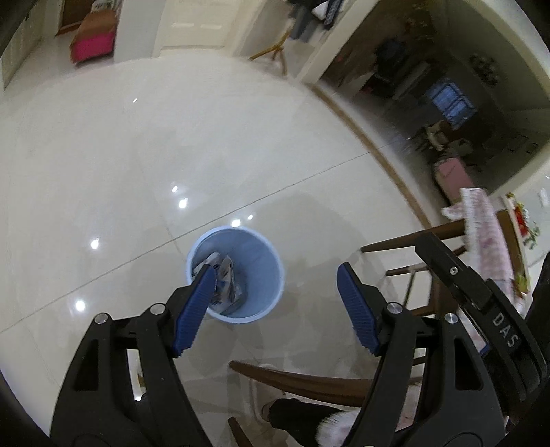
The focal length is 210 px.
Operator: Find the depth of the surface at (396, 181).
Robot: 1.805 metres.
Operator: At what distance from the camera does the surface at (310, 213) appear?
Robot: 1.054 metres.
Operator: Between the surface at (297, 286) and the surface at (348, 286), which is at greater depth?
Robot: The surface at (297, 286).
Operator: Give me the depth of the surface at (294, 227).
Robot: 0.965 metres.
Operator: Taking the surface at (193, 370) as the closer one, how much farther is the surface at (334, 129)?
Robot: 1.160 metres.
